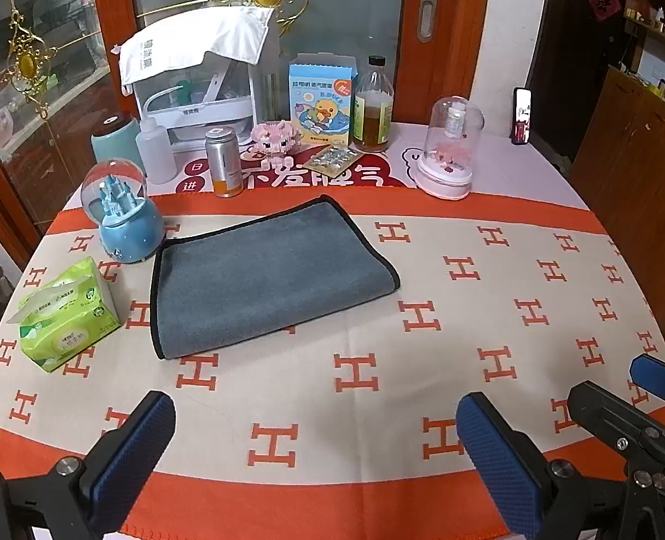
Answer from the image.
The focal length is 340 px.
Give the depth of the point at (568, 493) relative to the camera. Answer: 5.2 cm
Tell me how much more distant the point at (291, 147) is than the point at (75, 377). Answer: 30.0 cm
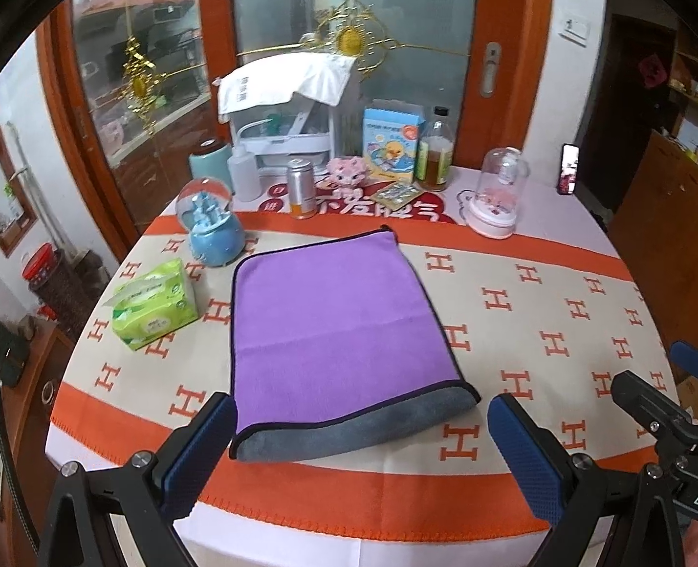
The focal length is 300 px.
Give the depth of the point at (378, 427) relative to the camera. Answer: 30.2 cm
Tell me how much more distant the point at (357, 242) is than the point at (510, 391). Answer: 18.4 cm
